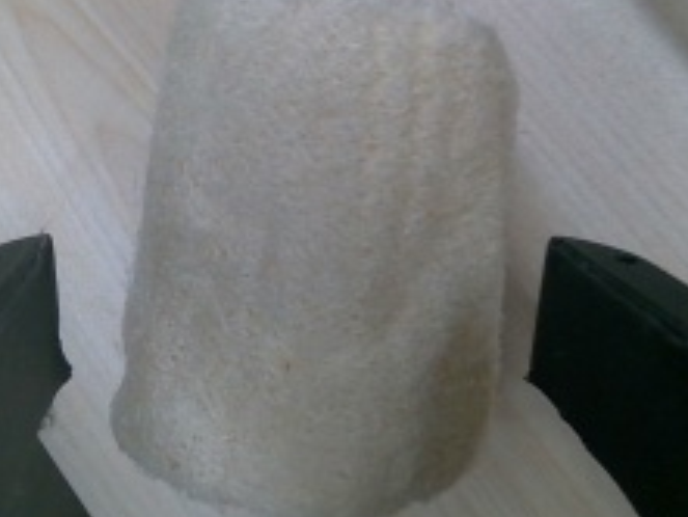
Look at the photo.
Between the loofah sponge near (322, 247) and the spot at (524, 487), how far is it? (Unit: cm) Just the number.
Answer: 8.7
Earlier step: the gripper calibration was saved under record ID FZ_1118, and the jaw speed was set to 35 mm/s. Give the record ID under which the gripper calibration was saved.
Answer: FZ_1118
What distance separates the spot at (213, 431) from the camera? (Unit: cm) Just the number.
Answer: 9.7
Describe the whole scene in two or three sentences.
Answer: A beige, rough-textured object with rounded corners, resembling a loofah sponge, lies on a pale surface with a wood-grain look. Two dark gripper jaws are open on either side of it.
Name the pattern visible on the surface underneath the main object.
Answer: Pale wood grain
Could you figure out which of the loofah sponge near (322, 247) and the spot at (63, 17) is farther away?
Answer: spot at (63, 17)
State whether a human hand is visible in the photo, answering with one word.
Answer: No
